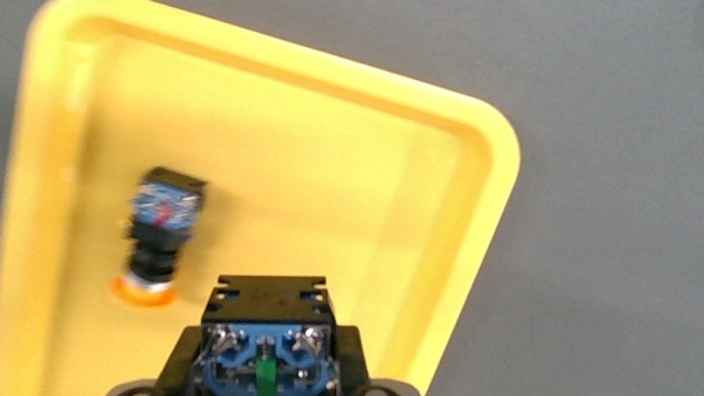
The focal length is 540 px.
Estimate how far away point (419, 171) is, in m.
0.316
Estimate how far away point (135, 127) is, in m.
0.312
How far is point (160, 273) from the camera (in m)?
0.305
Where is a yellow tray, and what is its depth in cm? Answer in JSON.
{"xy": [350, 173], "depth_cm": 31.7}
